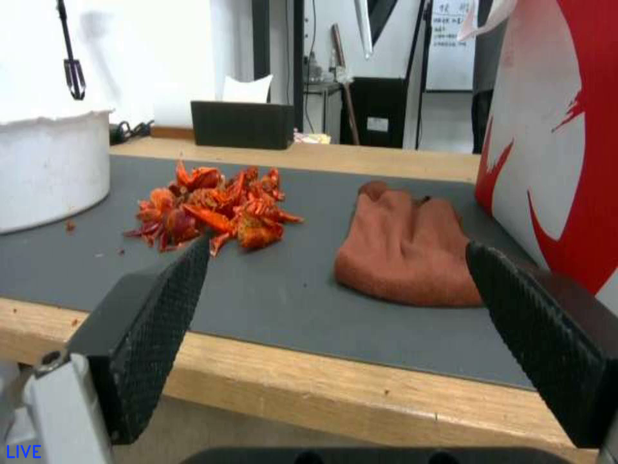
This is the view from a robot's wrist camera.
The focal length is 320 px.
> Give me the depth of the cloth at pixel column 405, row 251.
11.6 in
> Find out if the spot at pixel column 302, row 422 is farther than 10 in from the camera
no
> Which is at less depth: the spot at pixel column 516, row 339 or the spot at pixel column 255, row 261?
the spot at pixel column 516, row 339
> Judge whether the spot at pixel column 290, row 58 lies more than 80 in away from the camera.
no
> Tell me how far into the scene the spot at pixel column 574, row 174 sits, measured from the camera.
9.6 in
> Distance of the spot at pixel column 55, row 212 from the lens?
14.1 in
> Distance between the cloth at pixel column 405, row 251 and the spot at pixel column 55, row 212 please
15.3 in
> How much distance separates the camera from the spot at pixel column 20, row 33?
35.5 in
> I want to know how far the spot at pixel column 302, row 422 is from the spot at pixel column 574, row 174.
9.9 in
